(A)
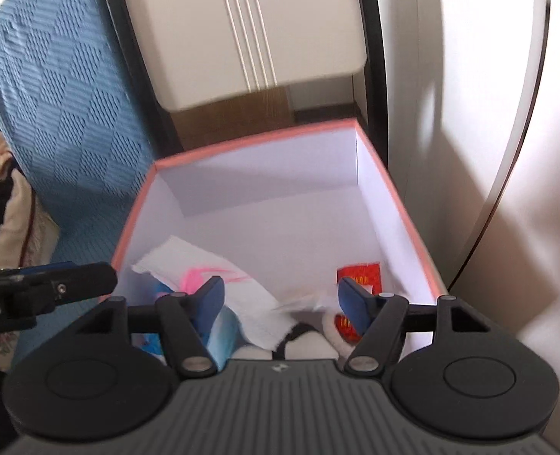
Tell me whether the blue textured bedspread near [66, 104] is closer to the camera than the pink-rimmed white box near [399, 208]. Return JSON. {"result": false}
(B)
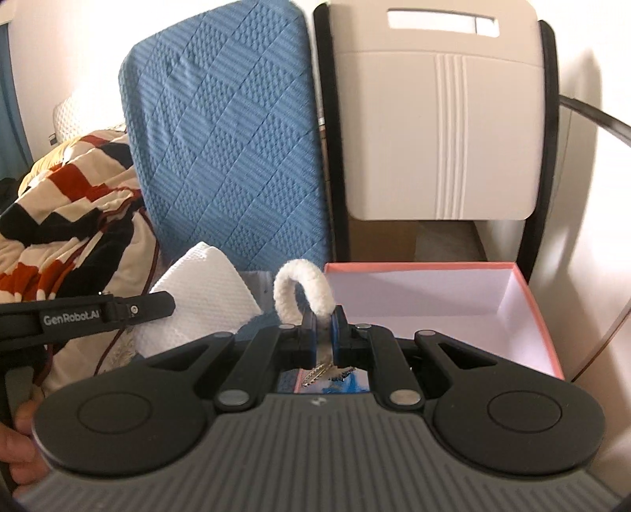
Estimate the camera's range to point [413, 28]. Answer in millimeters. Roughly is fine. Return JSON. {"result_mm": 278}
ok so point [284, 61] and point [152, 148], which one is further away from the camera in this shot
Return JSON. {"result": "point [152, 148]"}
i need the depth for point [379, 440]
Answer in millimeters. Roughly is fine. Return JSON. {"result_mm": 44}
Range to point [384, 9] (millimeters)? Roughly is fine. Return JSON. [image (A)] {"result_mm": 497}
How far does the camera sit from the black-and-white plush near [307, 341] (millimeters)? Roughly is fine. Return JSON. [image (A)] {"result_mm": 255}
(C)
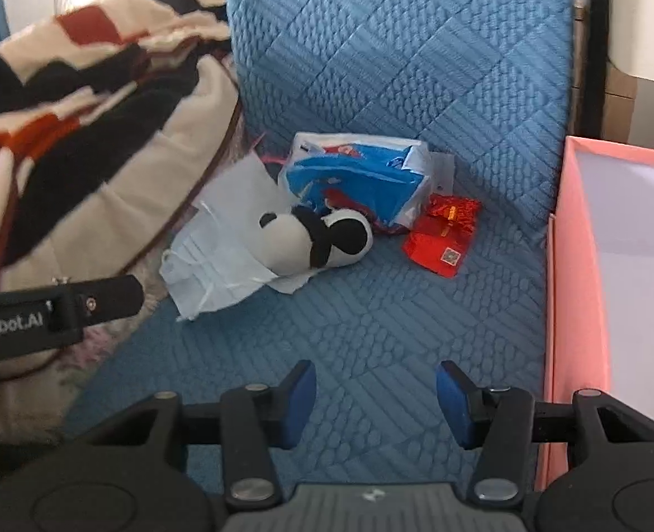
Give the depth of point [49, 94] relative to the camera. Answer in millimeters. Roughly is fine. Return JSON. {"result_mm": 415}
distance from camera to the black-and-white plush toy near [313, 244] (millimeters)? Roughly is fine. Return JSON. {"result_mm": 374}
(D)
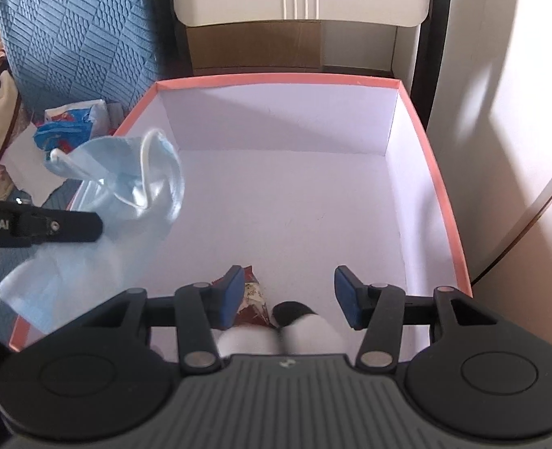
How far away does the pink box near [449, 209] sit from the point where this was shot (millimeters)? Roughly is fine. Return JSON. {"result_mm": 188}
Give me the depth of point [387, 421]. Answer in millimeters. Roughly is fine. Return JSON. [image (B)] {"result_mm": 49}
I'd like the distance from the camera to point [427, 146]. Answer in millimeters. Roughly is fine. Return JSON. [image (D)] {"result_mm": 227}
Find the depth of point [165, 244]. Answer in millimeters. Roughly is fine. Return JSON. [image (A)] {"result_mm": 325}
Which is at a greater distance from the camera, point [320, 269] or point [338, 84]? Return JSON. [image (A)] {"result": "point [338, 84]"}
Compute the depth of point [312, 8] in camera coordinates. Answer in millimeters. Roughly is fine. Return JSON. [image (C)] {"result_mm": 359}
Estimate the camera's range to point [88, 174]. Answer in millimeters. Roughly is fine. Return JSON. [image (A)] {"result_mm": 437}
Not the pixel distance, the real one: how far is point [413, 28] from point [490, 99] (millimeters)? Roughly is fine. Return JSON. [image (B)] {"result_mm": 136}
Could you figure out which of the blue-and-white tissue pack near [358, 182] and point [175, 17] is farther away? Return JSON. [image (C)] {"result": "point [175, 17]"}
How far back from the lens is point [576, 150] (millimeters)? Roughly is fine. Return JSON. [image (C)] {"result_mm": 295}
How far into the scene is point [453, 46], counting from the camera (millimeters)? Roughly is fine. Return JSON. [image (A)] {"result_mm": 289}
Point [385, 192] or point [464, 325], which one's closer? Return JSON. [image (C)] {"result": "point [464, 325]"}
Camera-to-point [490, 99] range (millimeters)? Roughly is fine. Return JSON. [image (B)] {"result_mm": 302}
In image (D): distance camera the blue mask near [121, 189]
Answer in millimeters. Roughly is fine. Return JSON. {"result_mm": 157}
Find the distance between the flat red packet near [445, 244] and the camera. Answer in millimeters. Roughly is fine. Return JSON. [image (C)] {"result_mm": 378}
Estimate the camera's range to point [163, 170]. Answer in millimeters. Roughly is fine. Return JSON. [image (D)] {"result_mm": 154}
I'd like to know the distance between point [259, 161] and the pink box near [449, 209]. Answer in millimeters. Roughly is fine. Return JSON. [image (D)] {"result_mm": 261}
